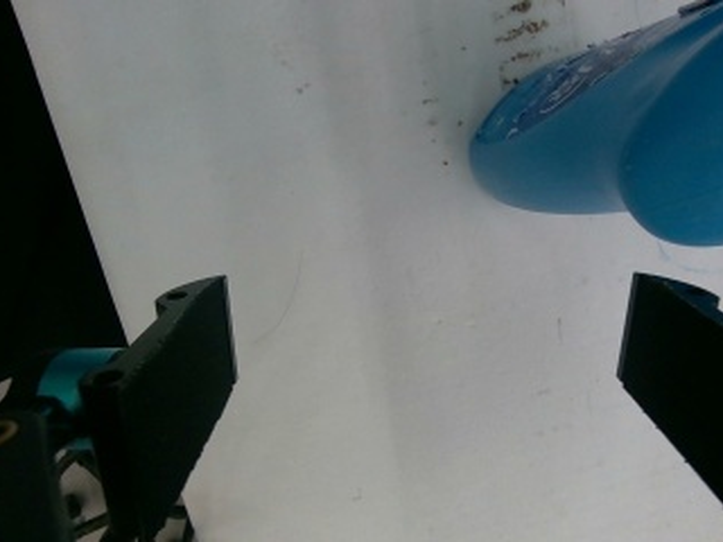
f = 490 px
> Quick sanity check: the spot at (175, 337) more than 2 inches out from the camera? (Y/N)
Y
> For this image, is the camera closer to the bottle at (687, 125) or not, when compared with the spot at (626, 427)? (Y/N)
Y
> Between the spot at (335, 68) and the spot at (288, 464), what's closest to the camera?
It's the spot at (335, 68).
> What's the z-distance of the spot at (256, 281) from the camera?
It's about 10.5 inches away.
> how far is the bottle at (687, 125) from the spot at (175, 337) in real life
About 4.5 inches.
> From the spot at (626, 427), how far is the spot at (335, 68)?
My estimate is 10.8 inches.
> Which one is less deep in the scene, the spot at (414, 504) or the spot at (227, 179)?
That would be the spot at (227, 179).
